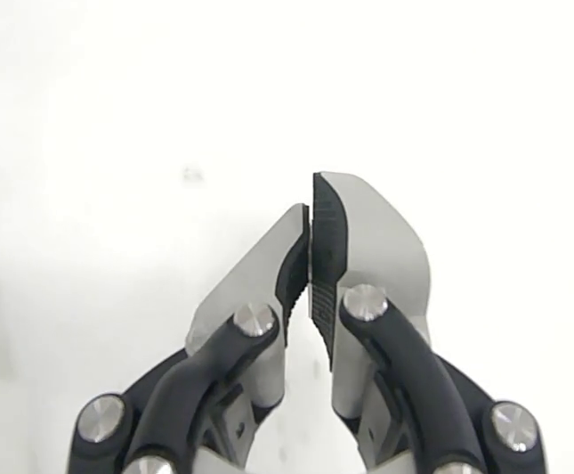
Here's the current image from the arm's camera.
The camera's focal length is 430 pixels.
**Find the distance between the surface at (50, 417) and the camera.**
154mm.

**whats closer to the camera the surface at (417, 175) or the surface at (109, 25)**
The surface at (109, 25).

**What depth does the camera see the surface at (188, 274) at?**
169mm.

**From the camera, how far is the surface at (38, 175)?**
158mm.

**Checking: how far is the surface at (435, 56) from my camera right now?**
208mm.

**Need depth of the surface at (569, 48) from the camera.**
232mm.

